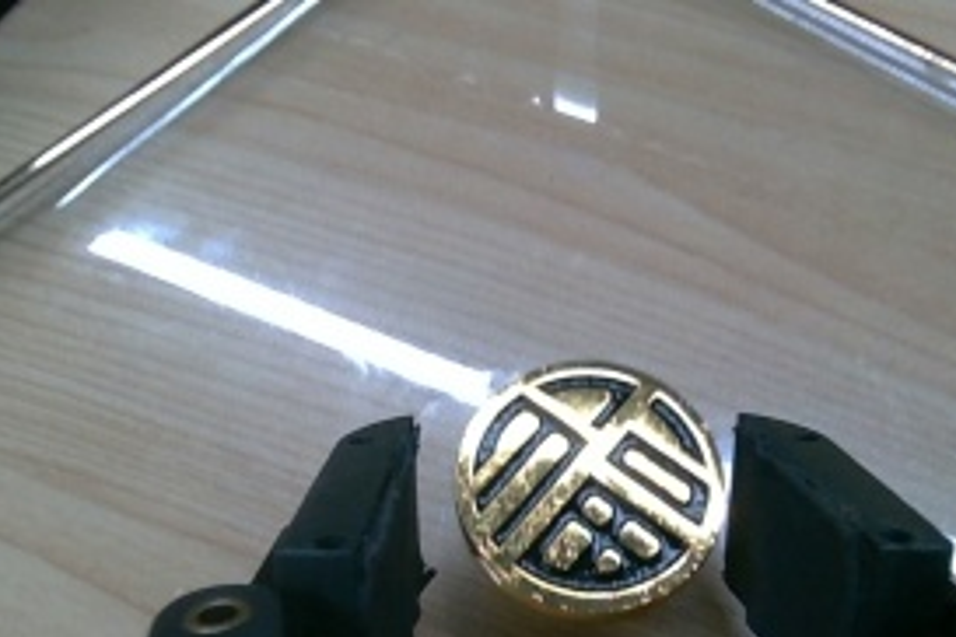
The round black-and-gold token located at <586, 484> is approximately 3.0cm in width.
